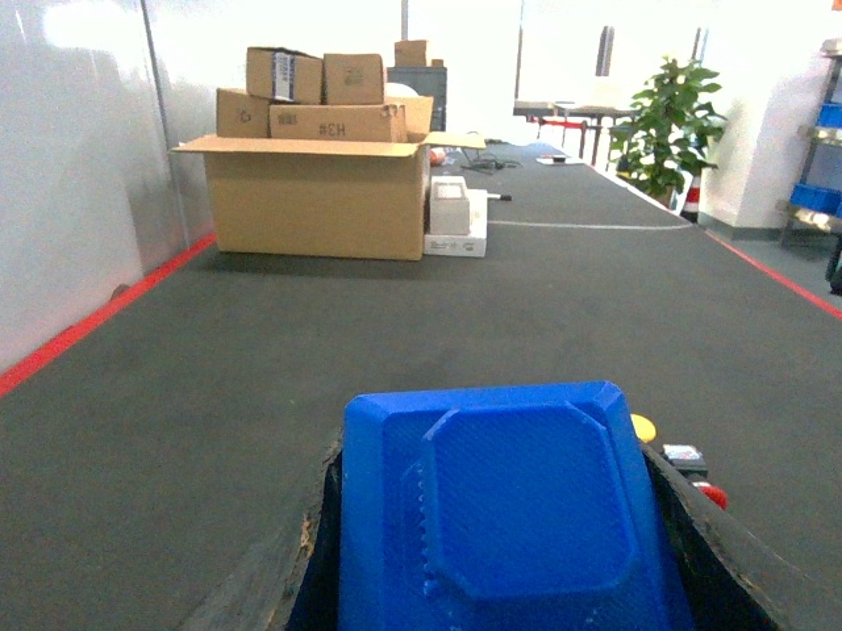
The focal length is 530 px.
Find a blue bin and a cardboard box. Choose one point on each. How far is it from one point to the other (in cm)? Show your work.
Blue bin: pixel (501, 509), depth ≈ 7.1 cm
Cardboard box: pixel (279, 72), depth ≈ 106.7 cm
Difference across the image ≈ 62.2 cm
Depth difference = 106.7 - 7.1 = 99.6 cm
Straight-line distance = sqrt(difference across the image^2 + depth difference^2) = sqrt(62.2^2 + 99.6^2) = 117.4 cm
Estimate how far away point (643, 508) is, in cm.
7.7
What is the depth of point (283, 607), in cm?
6.1
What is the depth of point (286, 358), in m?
0.776
